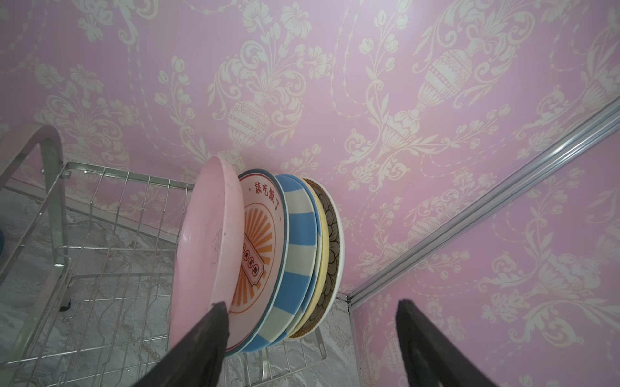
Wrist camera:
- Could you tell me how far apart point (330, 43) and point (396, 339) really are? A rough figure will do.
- Approximately 76 cm.
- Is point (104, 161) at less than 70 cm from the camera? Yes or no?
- Yes.
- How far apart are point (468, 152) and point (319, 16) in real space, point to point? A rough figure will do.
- Approximately 42 cm.
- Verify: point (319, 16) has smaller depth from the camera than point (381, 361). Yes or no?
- Yes.
